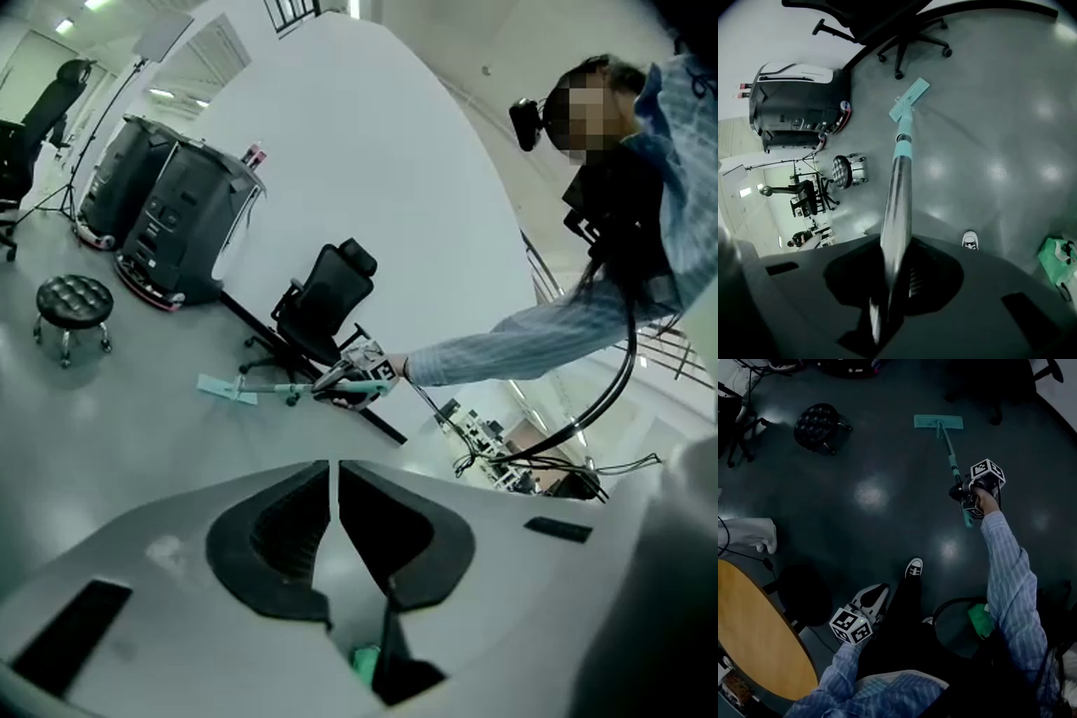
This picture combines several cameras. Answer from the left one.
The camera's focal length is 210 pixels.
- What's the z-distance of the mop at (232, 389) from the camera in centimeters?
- Approximately 103.2 centimetres.
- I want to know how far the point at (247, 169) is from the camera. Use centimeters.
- Approximately 90.1 centimetres.
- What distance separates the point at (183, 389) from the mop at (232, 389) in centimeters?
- Approximately 28.1 centimetres.
